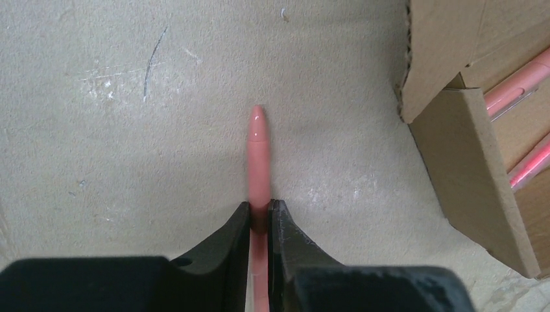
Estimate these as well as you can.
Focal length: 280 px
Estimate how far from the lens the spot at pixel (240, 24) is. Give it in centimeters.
Roughly 12.9 centimeters from the viewpoint.
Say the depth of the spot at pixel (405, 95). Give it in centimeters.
Approximately 6.0 centimeters.
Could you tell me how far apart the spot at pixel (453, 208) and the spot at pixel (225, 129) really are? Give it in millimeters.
Approximately 129 millimeters.
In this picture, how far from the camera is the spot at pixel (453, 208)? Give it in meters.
Approximately 0.151 meters.
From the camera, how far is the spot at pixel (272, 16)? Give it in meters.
Depth: 0.130 meters.
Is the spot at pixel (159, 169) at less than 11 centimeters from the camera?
nope
